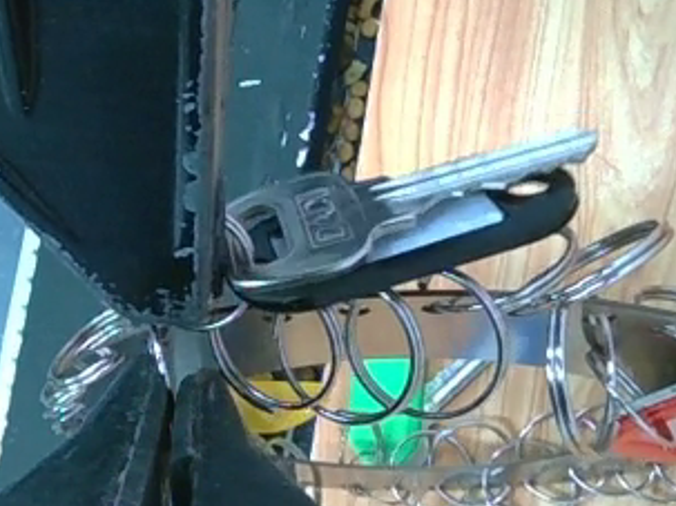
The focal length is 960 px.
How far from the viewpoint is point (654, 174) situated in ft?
0.82

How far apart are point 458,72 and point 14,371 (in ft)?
0.67

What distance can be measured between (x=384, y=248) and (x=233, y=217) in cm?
2.2

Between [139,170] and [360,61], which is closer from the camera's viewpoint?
[139,170]

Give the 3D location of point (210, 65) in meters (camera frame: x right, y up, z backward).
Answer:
(-0.014, 0.021, -0.106)

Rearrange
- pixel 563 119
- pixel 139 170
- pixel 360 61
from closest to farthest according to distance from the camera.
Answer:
pixel 139 170
pixel 563 119
pixel 360 61

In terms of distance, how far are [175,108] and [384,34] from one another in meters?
0.20

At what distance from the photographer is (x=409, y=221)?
0.465 ft

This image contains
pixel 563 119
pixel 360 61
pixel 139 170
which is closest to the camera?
pixel 139 170

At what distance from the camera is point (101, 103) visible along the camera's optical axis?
0.11 metres

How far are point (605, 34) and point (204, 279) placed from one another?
0.572 feet

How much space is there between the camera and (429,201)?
14.3 cm

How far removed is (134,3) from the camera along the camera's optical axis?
0.343 ft

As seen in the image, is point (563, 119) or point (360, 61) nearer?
point (563, 119)

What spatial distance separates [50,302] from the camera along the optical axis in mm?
356

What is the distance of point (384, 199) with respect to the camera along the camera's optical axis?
0.464 ft

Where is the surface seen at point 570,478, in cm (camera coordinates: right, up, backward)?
(5.6, -5.6, -24.5)

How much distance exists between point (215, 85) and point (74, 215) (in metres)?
0.03

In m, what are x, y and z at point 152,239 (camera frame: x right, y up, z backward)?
(-0.024, 0.002, -0.122)

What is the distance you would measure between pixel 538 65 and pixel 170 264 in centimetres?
17.4

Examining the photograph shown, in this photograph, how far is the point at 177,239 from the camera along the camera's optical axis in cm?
12.2

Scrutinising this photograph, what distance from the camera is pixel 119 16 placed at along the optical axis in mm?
105
